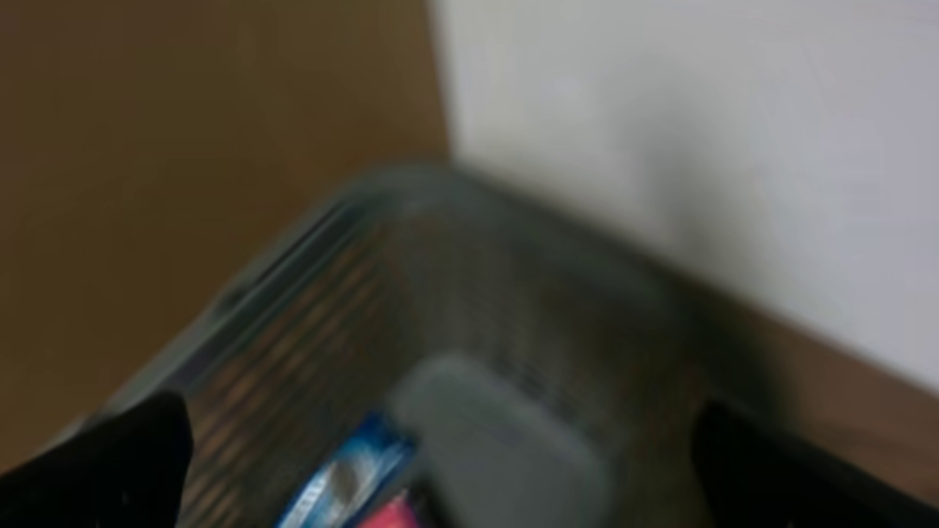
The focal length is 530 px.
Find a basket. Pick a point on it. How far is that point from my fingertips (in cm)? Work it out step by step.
Where the fingertips would meet: at (433, 423), depth ≈ 9.5 cm
Basket: at (429, 268), depth ≈ 46.1 cm
Ahead = object depth - fingertip depth = 46.1 - 9.5 = 36.6 cm
Right of the fingertips ≈ -0.7 cm
Down from the fingertips ≈ -0.6 cm
Total distance = √(ahead² + right² + down²) = √(36.6² + (-0.7)² + (-0.6)²) = 36.6 cm
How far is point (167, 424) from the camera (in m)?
0.09
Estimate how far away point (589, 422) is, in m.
0.49
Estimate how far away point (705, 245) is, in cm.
55.3
